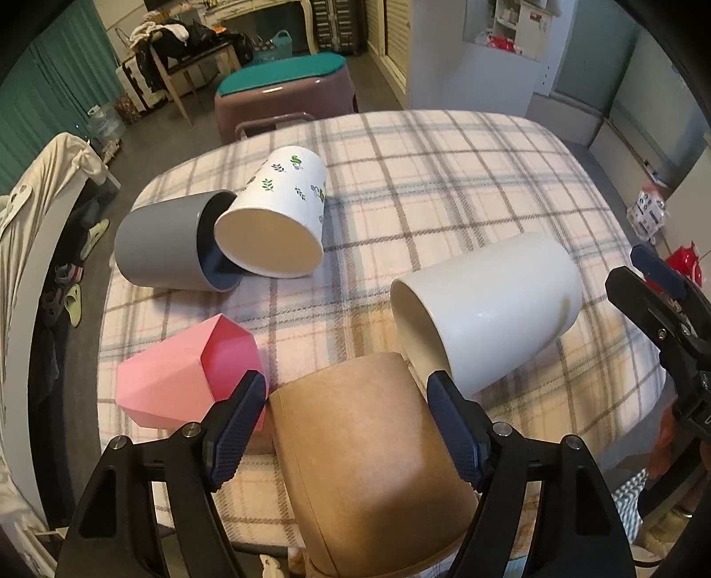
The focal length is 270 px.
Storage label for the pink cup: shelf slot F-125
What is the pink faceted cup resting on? A plaid tablecloth
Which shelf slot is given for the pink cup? The pink cup should go in shelf slot F-125.
Say the depth of the white cup at (x=493, y=307). I need it in mm. 104
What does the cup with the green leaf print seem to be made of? Paper
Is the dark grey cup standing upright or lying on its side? Lying on its side
